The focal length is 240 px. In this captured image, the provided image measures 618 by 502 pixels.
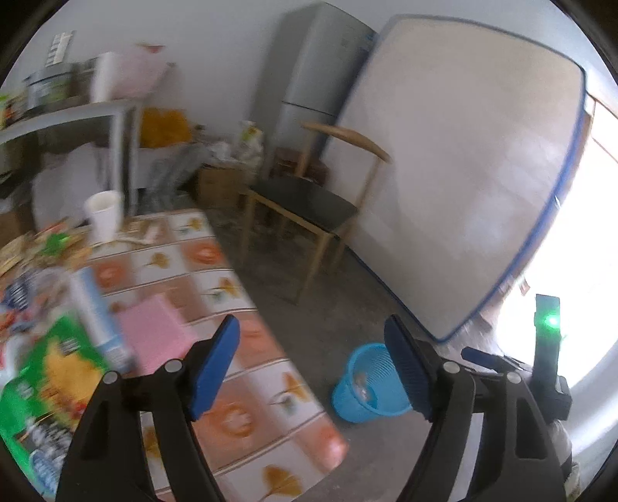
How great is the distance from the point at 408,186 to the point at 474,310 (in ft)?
2.457

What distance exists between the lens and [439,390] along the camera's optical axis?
6.7 centimetres

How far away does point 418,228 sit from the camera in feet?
3.825

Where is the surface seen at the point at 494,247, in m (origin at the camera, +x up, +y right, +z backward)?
(0.059, 0.866, -0.867)

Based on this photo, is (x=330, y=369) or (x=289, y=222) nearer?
(x=330, y=369)

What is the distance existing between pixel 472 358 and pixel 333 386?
649 mm

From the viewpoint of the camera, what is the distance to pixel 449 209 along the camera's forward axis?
3.364 feet

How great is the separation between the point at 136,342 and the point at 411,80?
5.572 feet

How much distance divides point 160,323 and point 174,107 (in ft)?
6.460

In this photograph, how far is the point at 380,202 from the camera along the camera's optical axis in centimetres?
133.1

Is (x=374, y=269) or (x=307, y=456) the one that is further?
(x=374, y=269)

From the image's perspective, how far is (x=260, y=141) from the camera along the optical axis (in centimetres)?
155.6

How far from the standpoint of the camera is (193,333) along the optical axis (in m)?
0.288

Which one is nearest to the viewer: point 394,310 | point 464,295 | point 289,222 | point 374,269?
point 464,295

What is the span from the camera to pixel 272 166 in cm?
141.3

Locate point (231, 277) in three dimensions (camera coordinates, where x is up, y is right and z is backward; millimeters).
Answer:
(-31, -139, -408)

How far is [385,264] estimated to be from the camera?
134.7 centimetres
